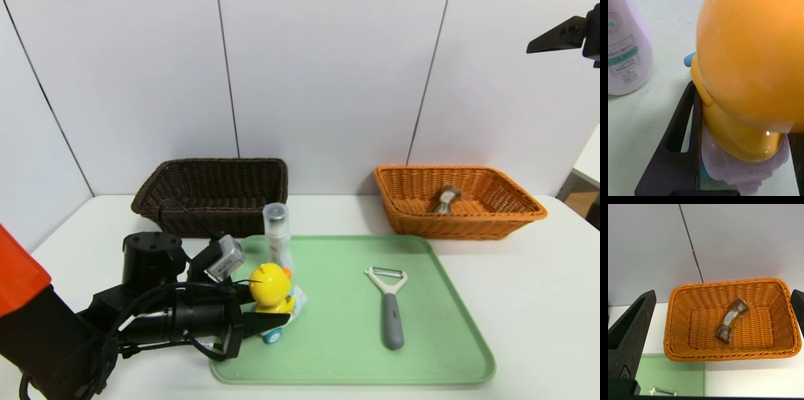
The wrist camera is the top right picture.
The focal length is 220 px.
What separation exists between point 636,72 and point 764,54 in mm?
94

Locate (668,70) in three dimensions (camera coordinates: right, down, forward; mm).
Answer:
(-28, -21, 165)

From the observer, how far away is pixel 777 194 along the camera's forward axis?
0.424 feet

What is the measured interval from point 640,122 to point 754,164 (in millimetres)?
78

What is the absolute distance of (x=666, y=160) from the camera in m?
0.10

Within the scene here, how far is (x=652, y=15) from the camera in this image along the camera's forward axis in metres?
0.19

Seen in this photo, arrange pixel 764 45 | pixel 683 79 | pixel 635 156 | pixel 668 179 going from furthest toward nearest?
1. pixel 683 79
2. pixel 635 156
3. pixel 668 179
4. pixel 764 45

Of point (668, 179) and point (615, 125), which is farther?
point (615, 125)

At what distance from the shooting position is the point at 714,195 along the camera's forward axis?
0.08m

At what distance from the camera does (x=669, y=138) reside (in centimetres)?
11.0

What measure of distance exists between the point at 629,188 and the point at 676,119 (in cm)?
4.7

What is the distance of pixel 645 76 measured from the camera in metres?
0.15

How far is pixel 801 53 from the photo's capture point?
63mm

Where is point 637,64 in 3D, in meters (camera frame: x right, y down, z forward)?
(-0.040, -0.020, 0.133)

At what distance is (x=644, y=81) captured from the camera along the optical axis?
0.15 meters

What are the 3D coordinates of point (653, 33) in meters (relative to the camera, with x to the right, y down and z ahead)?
(-0.043, -0.052, 0.180)

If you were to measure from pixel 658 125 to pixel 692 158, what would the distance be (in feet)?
0.17

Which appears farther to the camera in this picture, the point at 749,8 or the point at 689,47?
the point at 689,47

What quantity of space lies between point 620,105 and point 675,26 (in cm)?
8.2

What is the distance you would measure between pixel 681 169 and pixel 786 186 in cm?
7.4

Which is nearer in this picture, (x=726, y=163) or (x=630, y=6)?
(x=630, y=6)

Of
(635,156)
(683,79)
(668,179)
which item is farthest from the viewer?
(683,79)

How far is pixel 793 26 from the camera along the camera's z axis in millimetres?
62
